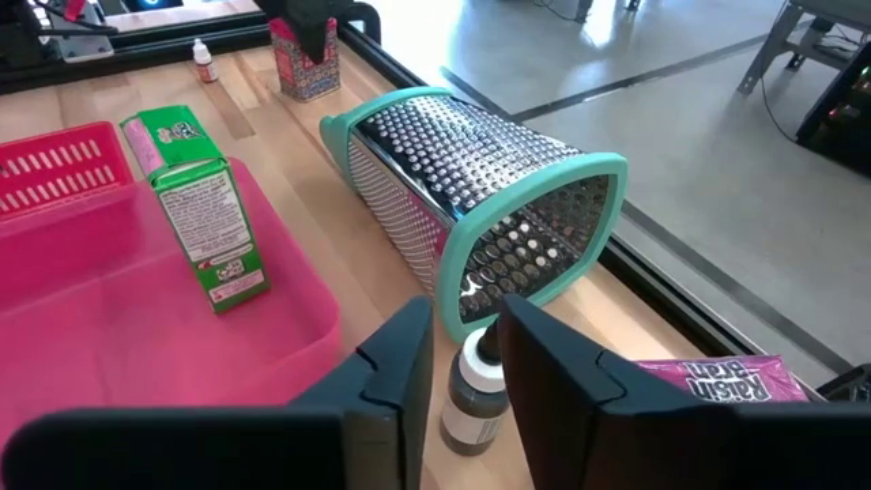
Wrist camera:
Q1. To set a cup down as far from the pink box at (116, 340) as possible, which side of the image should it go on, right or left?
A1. right

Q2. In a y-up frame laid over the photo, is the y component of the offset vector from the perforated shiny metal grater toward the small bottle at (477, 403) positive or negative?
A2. negative

